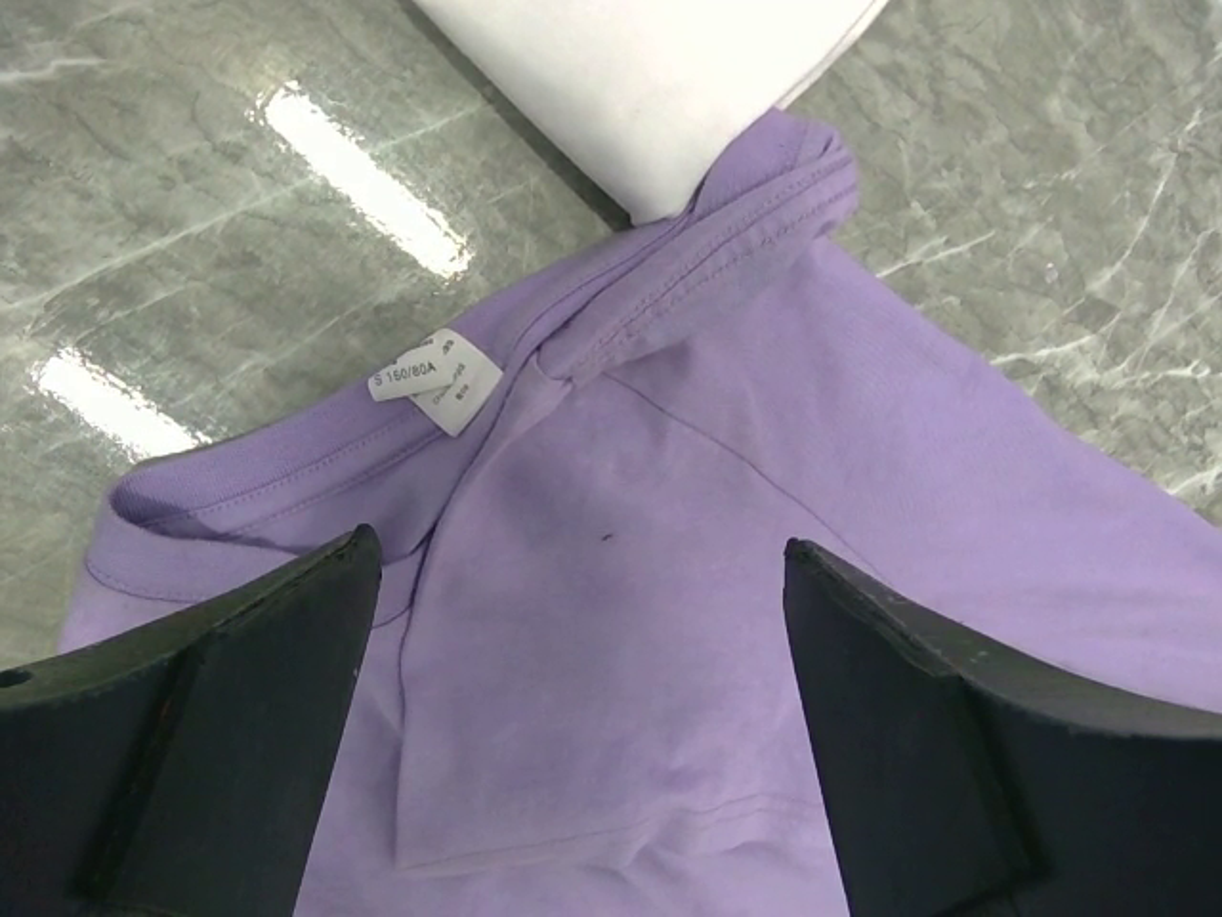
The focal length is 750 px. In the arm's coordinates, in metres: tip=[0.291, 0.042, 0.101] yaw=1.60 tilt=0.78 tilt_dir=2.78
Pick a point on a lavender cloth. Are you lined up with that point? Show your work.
Lavender cloth: pixel (575, 740)
Where the gripper would land if lowered vertically: (490, 472)
Error right in the image ≈ 0.029 m
Error up in the image ≈ -0.099 m
Image right, in the arm's axes = (cos(yaw), sin(yaw)) = (cos(1.60), sin(1.60)) = (-0.029, 1.000)
Image up, in the arm's axes = (-sin(yaw), cos(yaw)) = (-1.000, -0.029)
Move = error right * image right + error up * image up = 0.029 * (-0.029, 1.000) + (-0.099) * (-1.000, -0.029) = (0.098, 0.032) m
Target = tip + move = (0.291, 0.042) + (0.098, 0.032) = (0.389, 0.074) m
Length of the move = sqrt(0.098^2 + 0.032^2) = 0.103 m
Lined up (within 0.02 m)? 0.103 >= 0.02, so no
